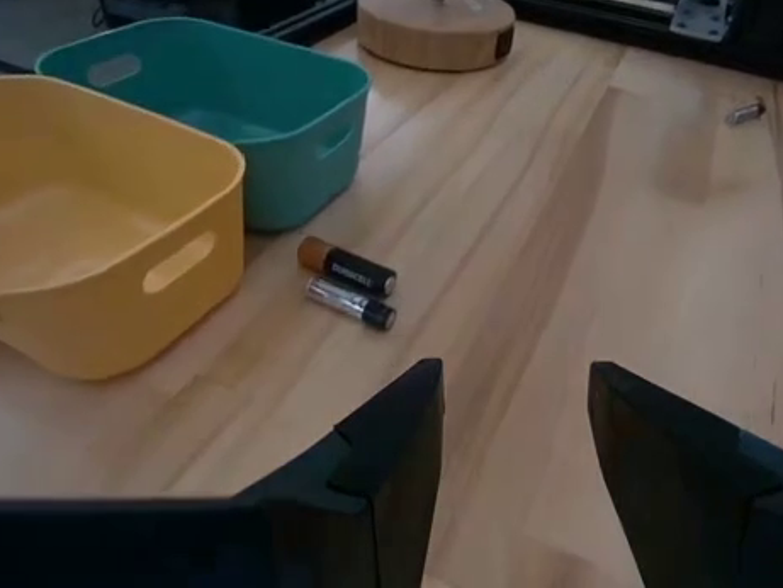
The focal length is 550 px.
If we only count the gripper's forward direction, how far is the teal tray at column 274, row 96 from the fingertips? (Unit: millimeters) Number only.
257
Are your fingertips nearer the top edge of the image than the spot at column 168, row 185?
no
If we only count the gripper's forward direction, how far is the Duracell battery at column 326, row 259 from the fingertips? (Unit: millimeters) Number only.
152
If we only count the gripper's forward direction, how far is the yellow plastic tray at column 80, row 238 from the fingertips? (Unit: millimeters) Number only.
161
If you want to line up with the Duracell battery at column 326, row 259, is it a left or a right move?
left
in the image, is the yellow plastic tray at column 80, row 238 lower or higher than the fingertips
higher
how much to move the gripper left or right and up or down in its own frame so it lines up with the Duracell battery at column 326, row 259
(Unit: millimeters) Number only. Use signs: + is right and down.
(-75, 21)
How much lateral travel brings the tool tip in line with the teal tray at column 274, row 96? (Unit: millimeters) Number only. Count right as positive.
-127
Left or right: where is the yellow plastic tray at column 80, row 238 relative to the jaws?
left
